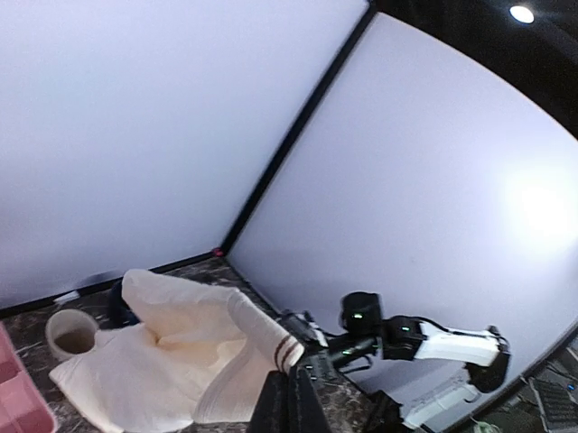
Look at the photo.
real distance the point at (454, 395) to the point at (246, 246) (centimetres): 82.0
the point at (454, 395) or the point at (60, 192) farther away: point at (454, 395)
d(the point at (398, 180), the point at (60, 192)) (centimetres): 80.2
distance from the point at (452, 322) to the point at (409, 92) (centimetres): 65.8
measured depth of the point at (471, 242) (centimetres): 71.4
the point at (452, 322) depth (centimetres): 75.2
